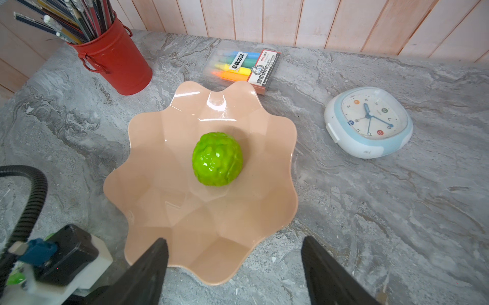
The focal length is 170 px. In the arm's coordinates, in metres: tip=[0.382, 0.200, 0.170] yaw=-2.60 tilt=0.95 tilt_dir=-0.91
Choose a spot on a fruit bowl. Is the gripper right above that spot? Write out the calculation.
Fruit bowl: pixel (213, 223)
Going straight down, the gripper lands at: (246, 244)
Error right in the picture: about -0.047 m
Error up in the picture: about 0.025 m
Picture right, in the arm's axes = (cos(yaw), sin(yaw)) = (cos(-2.60), sin(-2.60)) = (-0.857, -0.516)
Picture up, in the arm's axes = (-sin(yaw), cos(yaw)) = (0.516, -0.857)
Move = error right * picture right + error up * picture up = -0.047 * (-0.857, -0.516) + 0.025 * (0.516, -0.857) = (0.053, 0.003) m
Target = tip + move = (0.382, 0.200) + (0.053, 0.003) = (0.435, 0.203) m
Distance to move = sqrt(0.053^2 + 0.003^2) = 0.053 m
Lined up (within 0.02 m)? 0.053 >= 0.02, so no
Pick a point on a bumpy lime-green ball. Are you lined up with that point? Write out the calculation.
Bumpy lime-green ball: pixel (218, 154)
Going straight down, the gripper lands at: (246, 244)
Error right in the picture: about -0.029 m
Error up in the picture: about 0.093 m
Picture right, in the arm's axes = (cos(yaw), sin(yaw)) = (cos(-2.60), sin(-2.60)) = (-0.857, -0.516)
Picture up, in the arm's axes = (-sin(yaw), cos(yaw)) = (0.516, -0.857)
Move = error right * picture right + error up * picture up = -0.029 * (-0.857, -0.516) + 0.093 * (0.516, -0.857) = (0.073, -0.065) m
Target = tip + move = (0.382, 0.200) + (0.073, -0.065) = (0.455, 0.135) m
Distance to move = sqrt(0.073^2 + (-0.065)^2) = 0.098 m
Lined up (within 0.02 m)? 0.098 >= 0.02, so no
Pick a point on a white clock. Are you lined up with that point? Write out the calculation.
White clock: pixel (369, 123)
Going straight down, the gripper lands at: (246, 244)
Error right in the picture: about 0.173 m
Error up in the picture: about 0.138 m
Picture right, in the arm's axes = (cos(yaw), sin(yaw)) = (cos(-2.60), sin(-2.60)) = (-0.857, -0.516)
Picture up, in the arm's axes = (-sin(yaw), cos(yaw)) = (0.516, -0.857)
Move = error right * picture right + error up * picture up = 0.173 * (-0.857, -0.516) + 0.138 * (0.516, -0.857) = (-0.077, -0.208) m
Target = tip + move = (0.382, 0.200) + (-0.077, -0.208) = (0.305, -0.008) m
Distance to move = sqrt((-0.077)^2 + (-0.208)^2) = 0.222 m
Lined up (within 0.02 m)? 0.222 >= 0.02, so no
